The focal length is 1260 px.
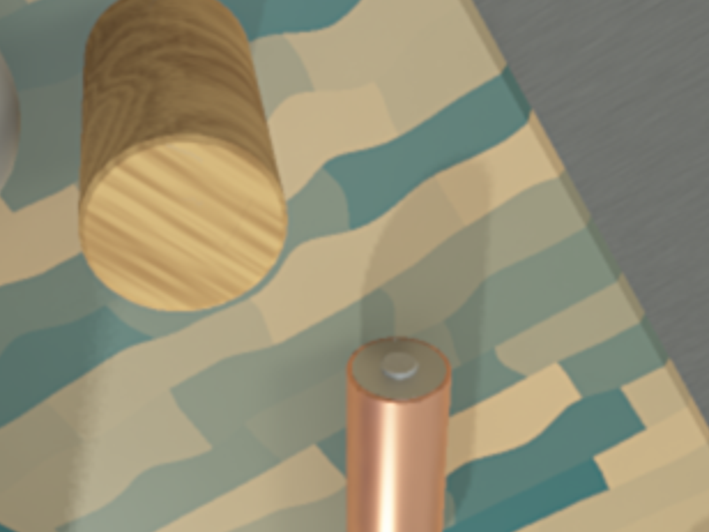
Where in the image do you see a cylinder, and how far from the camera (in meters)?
[176,155], 0.167 meters

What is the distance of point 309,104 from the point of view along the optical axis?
0.228 m

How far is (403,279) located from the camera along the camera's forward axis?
254 mm

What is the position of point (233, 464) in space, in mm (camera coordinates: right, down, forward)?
(-26, 43, 274)

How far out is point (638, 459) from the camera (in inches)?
11.55

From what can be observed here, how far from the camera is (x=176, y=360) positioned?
0.838 feet

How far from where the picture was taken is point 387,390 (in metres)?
0.247

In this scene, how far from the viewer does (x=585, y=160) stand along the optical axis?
104.1 centimetres

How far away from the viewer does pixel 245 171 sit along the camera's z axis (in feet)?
0.558

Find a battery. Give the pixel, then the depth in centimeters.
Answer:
[397, 484], 25.6 centimeters

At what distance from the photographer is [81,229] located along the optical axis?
0.171 metres
